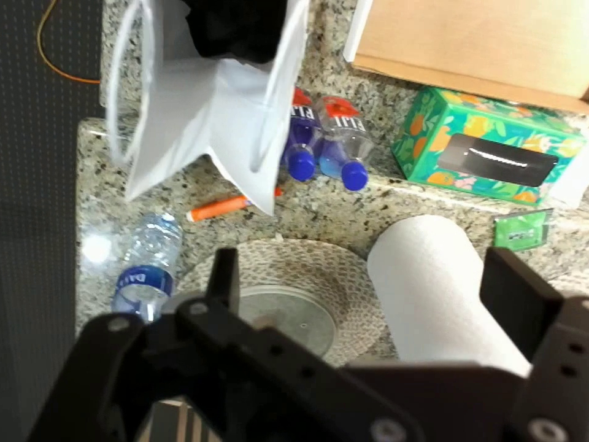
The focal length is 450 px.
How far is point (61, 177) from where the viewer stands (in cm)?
162.8

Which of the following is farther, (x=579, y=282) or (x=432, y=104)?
(x=579, y=282)

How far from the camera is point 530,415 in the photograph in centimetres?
7.3

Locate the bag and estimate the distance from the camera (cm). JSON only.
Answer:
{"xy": [178, 122], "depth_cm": 36.5}

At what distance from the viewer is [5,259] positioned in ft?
6.08

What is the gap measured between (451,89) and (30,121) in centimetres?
140.8

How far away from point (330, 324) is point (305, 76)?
0.40m

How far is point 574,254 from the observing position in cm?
74.9

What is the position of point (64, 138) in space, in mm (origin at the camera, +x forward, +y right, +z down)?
(1533, -798, -286)

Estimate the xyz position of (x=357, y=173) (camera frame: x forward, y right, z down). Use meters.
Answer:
(0.531, 0.073, -0.056)

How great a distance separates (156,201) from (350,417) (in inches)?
22.11

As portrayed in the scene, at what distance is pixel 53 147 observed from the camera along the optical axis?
1.55m

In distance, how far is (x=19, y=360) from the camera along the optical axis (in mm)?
2278

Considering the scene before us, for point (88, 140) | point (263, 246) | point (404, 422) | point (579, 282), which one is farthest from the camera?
point (579, 282)

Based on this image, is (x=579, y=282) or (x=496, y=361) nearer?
(x=496, y=361)

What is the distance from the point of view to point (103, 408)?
3.17 inches

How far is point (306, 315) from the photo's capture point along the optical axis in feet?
2.41

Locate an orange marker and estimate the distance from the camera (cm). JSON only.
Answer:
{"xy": [218, 209], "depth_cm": 59.9}

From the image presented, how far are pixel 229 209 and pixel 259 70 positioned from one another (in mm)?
181
